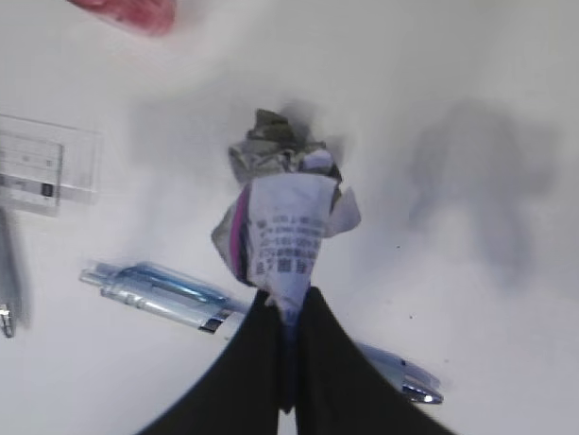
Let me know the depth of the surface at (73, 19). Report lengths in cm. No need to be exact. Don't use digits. eighteen centimetres
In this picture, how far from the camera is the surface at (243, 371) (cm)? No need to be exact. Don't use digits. eight centimetres
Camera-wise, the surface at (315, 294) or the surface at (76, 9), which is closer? the surface at (315, 294)
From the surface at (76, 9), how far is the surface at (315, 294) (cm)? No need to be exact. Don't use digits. fifteen centimetres
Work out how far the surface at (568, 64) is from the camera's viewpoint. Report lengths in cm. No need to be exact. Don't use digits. fifteen centimetres
